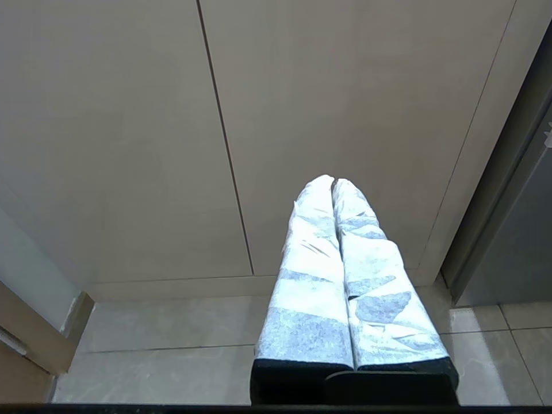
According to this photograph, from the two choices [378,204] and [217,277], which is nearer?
[378,204]

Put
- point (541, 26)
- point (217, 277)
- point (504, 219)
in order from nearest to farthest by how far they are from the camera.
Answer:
point (541, 26) → point (504, 219) → point (217, 277)

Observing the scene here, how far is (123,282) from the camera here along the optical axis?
1.112 metres

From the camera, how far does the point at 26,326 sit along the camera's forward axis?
3.032ft

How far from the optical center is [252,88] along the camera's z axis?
66.1cm

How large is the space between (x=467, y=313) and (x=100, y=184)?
103.6 cm

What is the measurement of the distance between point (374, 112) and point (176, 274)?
28.00 inches

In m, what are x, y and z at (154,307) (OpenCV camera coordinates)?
(-0.367, 0.308, 1.181)

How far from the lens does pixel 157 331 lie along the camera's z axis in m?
1.127

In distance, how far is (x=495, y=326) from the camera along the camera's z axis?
41.58 inches

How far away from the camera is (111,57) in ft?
2.011

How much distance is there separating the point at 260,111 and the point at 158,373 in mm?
775

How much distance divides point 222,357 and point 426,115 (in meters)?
0.817

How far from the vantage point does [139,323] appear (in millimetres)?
1148

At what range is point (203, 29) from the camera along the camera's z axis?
1.917 feet

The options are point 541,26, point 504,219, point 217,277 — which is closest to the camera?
point 541,26

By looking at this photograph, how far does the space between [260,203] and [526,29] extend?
1.938ft

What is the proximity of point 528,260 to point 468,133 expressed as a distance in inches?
16.81

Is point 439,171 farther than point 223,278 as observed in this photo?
No

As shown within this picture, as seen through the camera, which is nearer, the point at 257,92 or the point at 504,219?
the point at 257,92

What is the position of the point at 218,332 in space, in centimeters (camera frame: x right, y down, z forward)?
(-16.5, 36.3, 111.3)

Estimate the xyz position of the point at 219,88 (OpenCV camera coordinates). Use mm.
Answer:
(-96, -202, 661)

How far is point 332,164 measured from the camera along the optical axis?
2.594 feet
